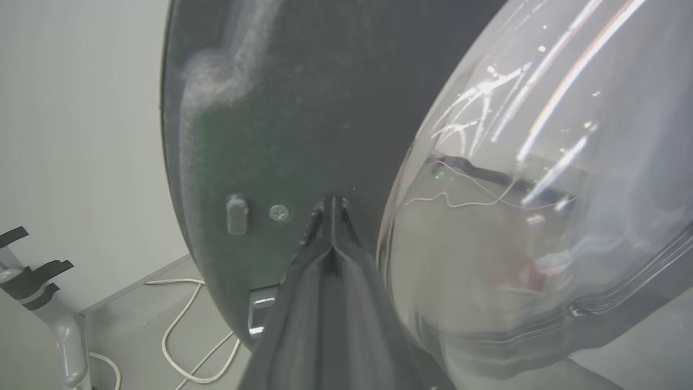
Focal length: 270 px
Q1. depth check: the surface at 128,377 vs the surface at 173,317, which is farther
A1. the surface at 173,317

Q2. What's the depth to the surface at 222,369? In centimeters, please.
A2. 54.3 centimeters

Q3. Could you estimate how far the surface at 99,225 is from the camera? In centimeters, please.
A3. 52.7 centimeters

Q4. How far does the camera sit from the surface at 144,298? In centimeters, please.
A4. 67.7 centimeters

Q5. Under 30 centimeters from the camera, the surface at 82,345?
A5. no

